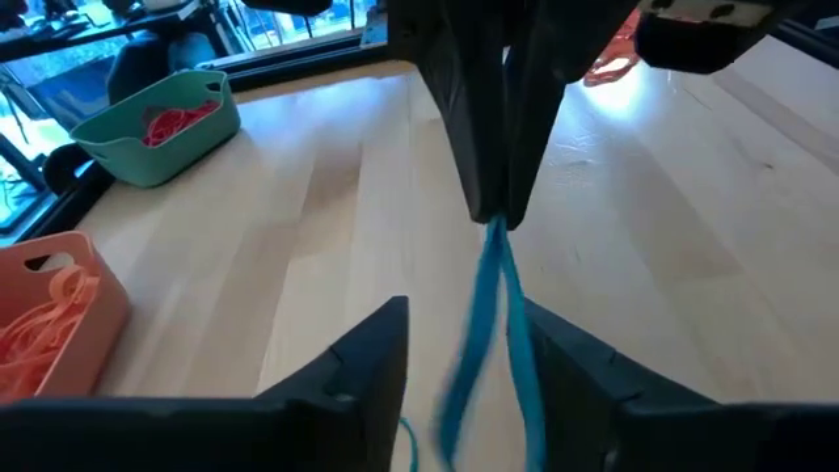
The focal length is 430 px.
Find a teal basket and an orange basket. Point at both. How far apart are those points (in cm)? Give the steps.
Teal basket: pixel (112, 146), depth ≈ 38.5 cm
Orange basket: pixel (33, 289), depth ≈ 29.4 cm
Gap in the image plane ≈ 12.1 cm
Depth gap = 38.5 − 29.4 = 9.1 cm
Straight-line distance = √(gap in the image plane² + depth gap²) = √(12.1² + 9.1²) = 15.1 cm
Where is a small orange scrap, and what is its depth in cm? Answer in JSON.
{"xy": [36, 334], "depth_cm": 26.3}
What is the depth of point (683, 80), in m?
0.379
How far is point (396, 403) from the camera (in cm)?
8.3
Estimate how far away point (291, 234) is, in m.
0.328
